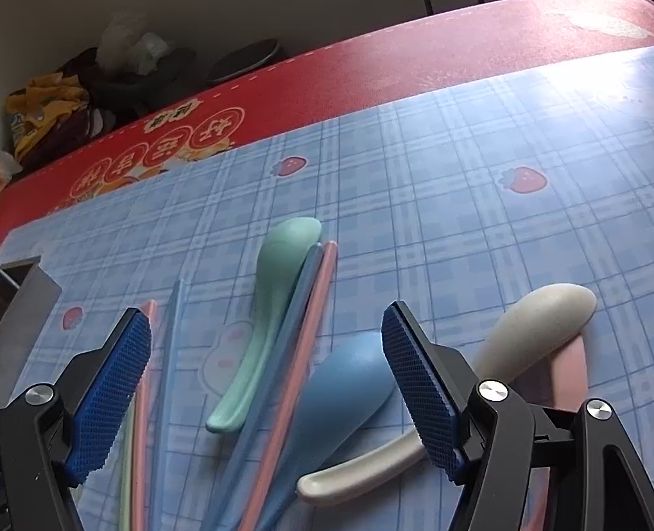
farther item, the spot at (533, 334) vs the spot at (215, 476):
The spot at (215, 476)
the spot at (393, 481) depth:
142 mm
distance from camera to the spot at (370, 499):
140 mm
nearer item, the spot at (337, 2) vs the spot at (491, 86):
The spot at (491, 86)
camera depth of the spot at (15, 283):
326 mm
